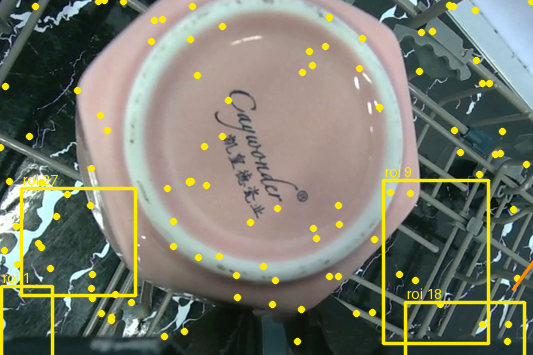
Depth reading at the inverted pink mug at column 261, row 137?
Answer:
around 86 mm
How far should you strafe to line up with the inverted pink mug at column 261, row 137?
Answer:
left 3 mm
